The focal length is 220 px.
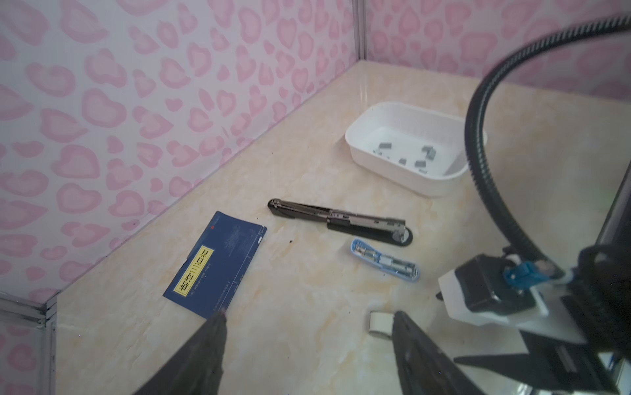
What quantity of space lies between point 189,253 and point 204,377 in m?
0.433

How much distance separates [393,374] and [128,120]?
0.669 metres

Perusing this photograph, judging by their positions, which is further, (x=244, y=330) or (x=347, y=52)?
(x=347, y=52)

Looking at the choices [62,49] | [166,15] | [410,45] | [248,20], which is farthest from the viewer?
[410,45]

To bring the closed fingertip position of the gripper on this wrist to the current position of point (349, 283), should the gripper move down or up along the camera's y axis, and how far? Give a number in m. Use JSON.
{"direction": "down", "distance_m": 0.083}

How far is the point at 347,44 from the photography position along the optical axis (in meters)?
0.814

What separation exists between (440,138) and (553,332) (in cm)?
39.7

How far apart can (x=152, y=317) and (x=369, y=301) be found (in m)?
0.402

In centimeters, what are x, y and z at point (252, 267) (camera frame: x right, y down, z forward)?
(-10.6, 12.7, 43.0)

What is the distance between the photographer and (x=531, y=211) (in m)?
0.362

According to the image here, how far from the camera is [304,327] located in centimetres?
34.5

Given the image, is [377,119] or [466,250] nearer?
[466,250]

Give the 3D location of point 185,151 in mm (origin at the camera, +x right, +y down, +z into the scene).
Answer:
(-330, -116, 600)

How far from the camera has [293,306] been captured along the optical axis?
36.8 cm

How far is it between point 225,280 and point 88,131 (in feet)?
1.354

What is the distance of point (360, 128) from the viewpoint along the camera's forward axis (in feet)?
1.734

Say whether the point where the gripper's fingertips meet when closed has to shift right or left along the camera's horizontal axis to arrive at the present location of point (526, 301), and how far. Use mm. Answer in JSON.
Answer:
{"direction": "right", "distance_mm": 147}

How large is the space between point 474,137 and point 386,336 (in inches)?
11.07

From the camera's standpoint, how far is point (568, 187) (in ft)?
1.216

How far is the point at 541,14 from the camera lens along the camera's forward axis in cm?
49.9

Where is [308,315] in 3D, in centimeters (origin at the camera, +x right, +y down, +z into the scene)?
(0.2, 17.7, 35.4)

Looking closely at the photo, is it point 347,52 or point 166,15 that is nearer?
point 166,15

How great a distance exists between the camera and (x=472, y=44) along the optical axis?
2.027 ft

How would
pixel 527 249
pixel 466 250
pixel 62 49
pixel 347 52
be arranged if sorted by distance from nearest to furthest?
pixel 527 249
pixel 466 250
pixel 62 49
pixel 347 52

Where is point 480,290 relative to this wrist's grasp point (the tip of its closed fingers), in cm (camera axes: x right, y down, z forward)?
(11.8, 0.8, 5.4)

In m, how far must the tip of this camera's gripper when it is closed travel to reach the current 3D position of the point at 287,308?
0.303

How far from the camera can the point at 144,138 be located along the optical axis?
1.731ft
